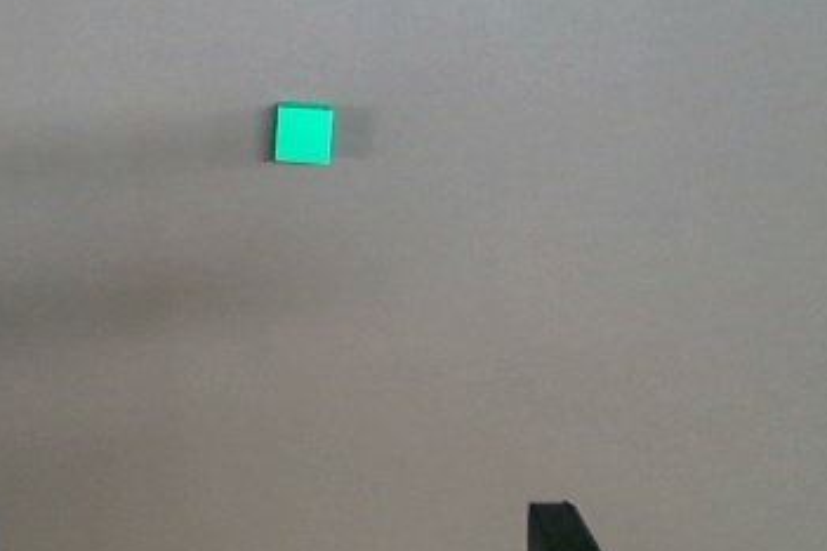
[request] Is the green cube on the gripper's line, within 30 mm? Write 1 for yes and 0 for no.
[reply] 0
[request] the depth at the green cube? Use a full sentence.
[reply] The green cube sits 576 mm from the camera.
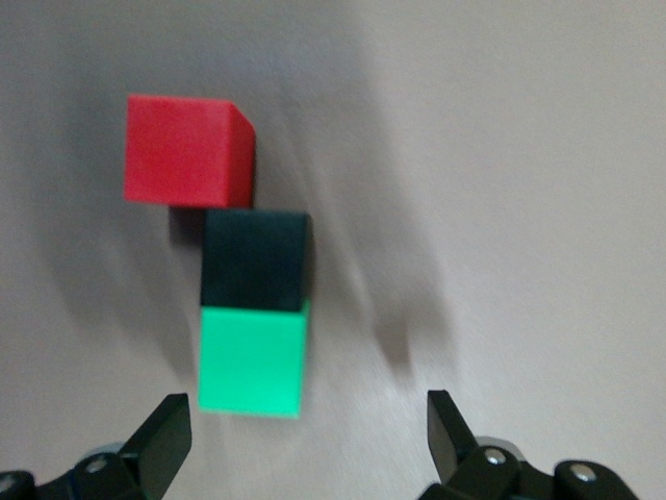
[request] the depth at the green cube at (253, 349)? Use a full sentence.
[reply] The green cube at (253, 349) sits 128 mm from the camera.
